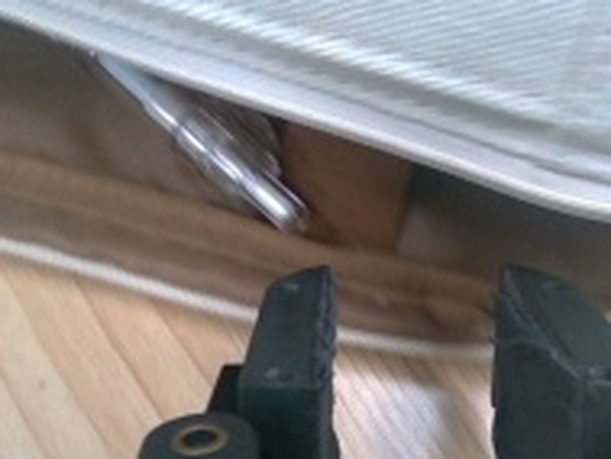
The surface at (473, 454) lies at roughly 0.121 metres from the camera.
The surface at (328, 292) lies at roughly 0.094 metres from the camera.
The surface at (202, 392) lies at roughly 0.129 metres from the camera.
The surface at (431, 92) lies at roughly 0.092 metres from the camera.
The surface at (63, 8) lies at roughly 0.103 metres from the camera.
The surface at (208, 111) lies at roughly 0.140 metres from the camera.
